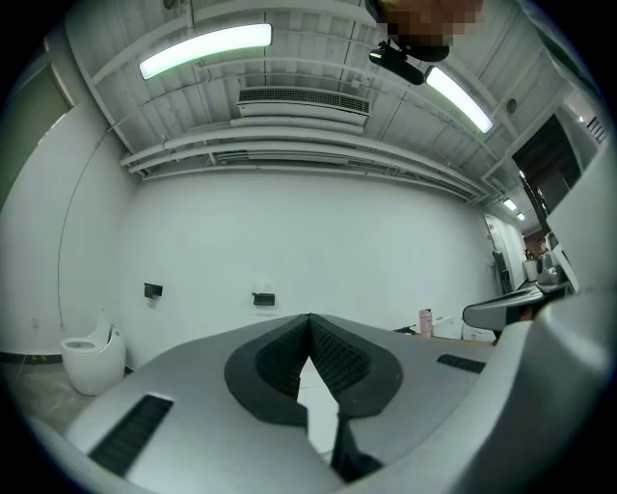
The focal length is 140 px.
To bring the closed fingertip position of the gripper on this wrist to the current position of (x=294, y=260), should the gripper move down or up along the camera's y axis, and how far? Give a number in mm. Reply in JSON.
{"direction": "down", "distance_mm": 93}

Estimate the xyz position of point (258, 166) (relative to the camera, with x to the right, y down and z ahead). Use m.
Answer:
(-0.585, -0.952, 1.588)

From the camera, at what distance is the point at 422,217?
1.718m

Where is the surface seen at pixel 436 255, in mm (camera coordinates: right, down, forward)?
(1662, 133, 1510)

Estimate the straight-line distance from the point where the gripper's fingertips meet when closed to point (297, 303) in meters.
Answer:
1.159

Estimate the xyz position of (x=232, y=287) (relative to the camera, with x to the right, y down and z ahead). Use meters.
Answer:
(-0.652, 0.370, 1.168)

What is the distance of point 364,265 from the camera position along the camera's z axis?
1361 millimetres

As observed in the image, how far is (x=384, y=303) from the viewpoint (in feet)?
4.057

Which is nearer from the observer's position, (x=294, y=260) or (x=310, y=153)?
(x=294, y=260)

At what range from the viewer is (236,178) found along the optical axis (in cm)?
162.4

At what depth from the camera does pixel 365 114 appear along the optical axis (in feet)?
3.766

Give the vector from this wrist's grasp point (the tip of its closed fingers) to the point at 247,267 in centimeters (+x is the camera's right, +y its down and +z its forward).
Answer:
(-54.7, 15.2, 113.5)

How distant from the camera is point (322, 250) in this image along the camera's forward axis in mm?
1378

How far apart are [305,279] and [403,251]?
115.5cm

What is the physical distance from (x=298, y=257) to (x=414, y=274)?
1282 millimetres

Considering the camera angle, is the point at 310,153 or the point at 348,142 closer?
the point at 348,142

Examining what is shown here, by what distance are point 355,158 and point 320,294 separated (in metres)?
1.683

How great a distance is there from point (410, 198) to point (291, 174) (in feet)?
5.696

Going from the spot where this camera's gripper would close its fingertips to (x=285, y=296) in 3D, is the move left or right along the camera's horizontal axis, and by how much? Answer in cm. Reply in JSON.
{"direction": "left", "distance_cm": 19.0}

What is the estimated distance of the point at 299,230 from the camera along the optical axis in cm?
143.3

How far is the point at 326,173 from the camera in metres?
1.796

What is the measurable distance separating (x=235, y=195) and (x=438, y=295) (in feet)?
8.633

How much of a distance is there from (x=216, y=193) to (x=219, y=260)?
84.3 centimetres

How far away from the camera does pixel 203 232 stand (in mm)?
1323

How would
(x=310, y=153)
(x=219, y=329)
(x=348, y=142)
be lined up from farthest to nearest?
1. (x=310, y=153)
2. (x=348, y=142)
3. (x=219, y=329)

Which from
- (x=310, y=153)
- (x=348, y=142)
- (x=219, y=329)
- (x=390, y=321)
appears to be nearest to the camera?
(x=219, y=329)

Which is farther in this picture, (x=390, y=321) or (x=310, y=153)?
(x=310, y=153)
